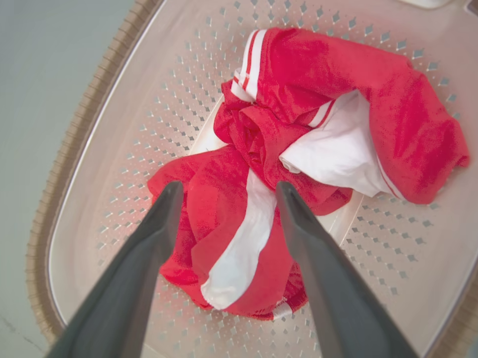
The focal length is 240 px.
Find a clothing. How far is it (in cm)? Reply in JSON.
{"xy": [342, 90], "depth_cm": 16.8}
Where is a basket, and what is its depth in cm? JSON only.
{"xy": [128, 125], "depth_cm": 19.3}
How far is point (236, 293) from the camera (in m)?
0.173
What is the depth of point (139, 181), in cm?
23.6
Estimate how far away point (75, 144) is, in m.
0.159
